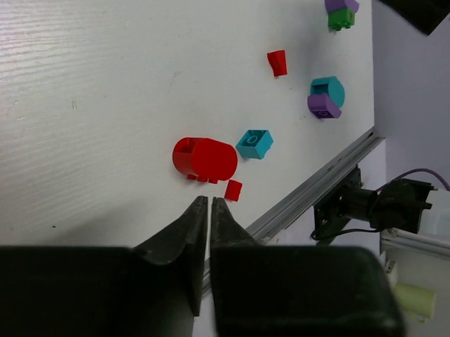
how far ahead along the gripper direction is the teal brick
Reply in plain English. Looks like 6.0 in.
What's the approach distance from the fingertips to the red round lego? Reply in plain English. 3.8 in from the fingertips.
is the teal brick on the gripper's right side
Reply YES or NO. YES
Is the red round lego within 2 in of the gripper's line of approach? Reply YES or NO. NO
